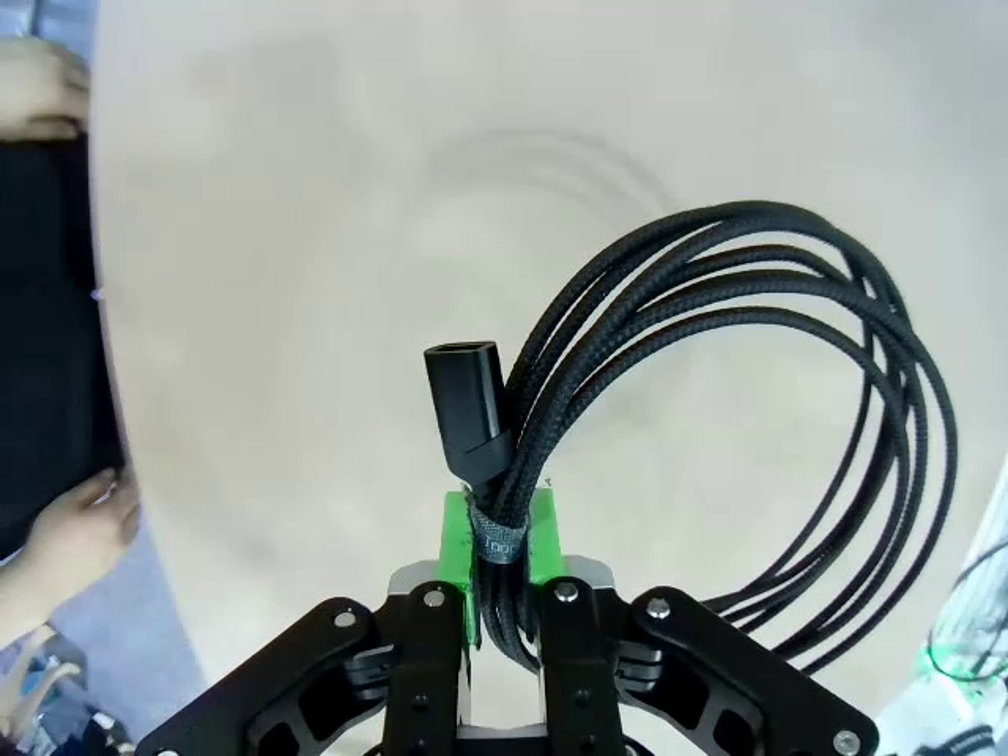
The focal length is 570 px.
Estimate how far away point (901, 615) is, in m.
0.330
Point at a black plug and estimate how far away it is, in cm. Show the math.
Position in the image: (465, 407)
Edge pixels: (458, 343), (488, 491)
Apparent size = sqrt((488 - 458)**2 + (491 - 343)**2) = 151 px
True size ~ 3.6 cm
Distance from the camera = focal length * true size / apparent size = 570 * 3.6 / 151 = 13.6 cm
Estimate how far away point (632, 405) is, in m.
0.292
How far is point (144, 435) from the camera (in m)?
0.326
